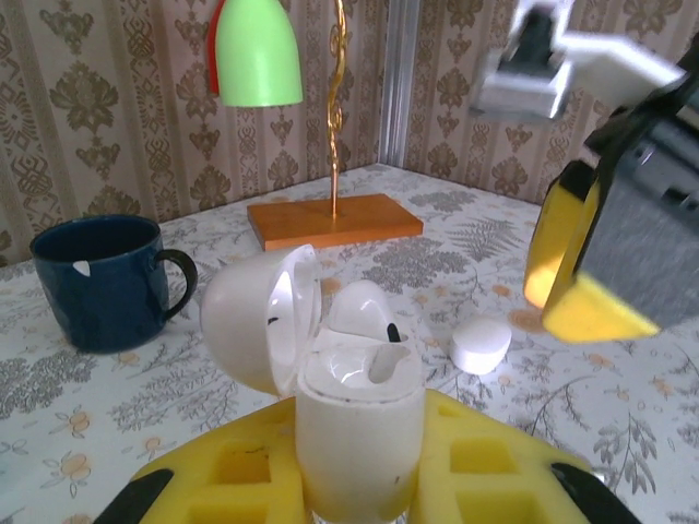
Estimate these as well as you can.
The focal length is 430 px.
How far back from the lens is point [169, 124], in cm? 54.9 centimetres
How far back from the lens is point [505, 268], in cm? 50.1 centimetres
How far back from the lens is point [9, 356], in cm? 32.7 centimetres
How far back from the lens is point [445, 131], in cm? 83.4 centimetres
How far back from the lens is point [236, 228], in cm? 56.2 centimetres
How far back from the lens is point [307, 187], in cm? 73.0 centimetres
